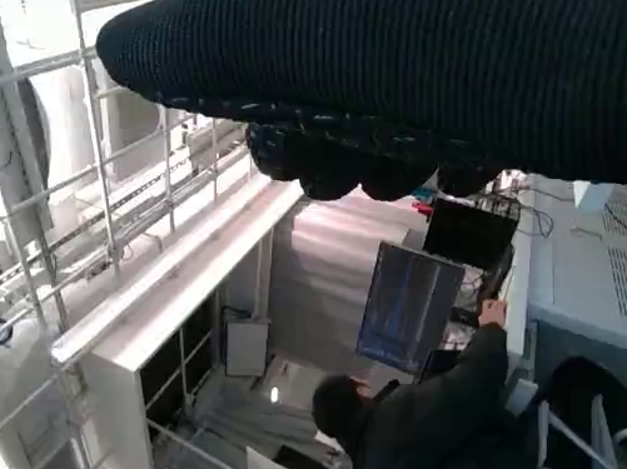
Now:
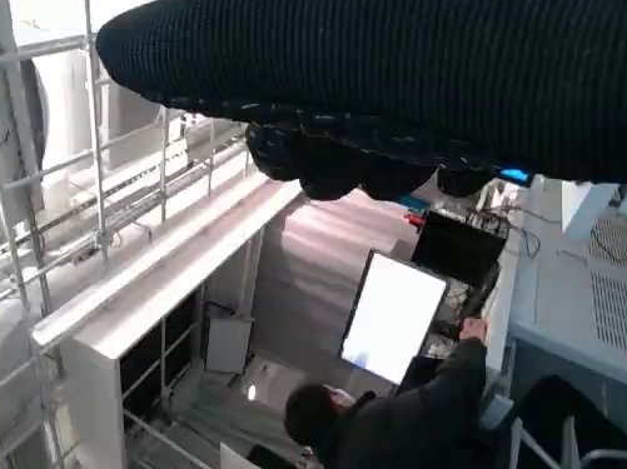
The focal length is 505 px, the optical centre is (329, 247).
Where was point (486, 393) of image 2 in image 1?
[509, 377]
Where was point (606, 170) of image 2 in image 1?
on the gripper
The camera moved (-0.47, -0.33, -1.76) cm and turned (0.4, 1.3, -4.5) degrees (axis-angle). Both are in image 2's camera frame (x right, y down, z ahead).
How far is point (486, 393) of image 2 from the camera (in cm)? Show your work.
Match in image 1: (509, 377)
Lens distortion: small
Corrected for the turn = (509, 377) rotated by (-0.4, -1.3, 4.5) degrees = (486, 393)
Parallax in x = 486 − 486 = 0 px, too small to triangulate
Depth ≈ 115.8 cm
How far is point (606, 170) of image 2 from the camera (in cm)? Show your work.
Match in image 1: it moves with the camera, so can't triangulate
Depth ≈ 5.7 cm
